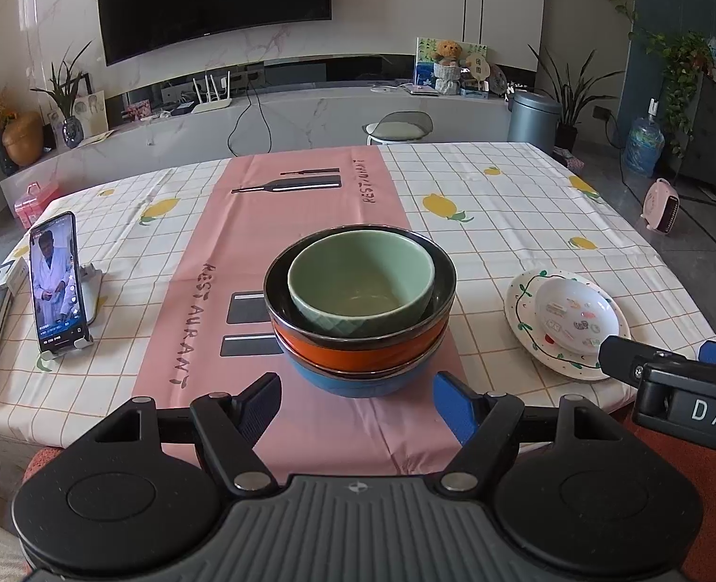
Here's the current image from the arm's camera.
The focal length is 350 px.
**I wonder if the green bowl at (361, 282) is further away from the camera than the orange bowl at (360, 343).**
Yes

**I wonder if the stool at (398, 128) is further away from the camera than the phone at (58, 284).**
Yes

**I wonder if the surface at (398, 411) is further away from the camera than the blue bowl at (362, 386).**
Yes

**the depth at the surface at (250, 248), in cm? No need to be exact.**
41 cm from the camera.

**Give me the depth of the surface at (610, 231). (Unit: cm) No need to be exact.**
The surface at (610, 231) sits about 45 cm away.

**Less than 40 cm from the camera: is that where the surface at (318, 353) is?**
Yes

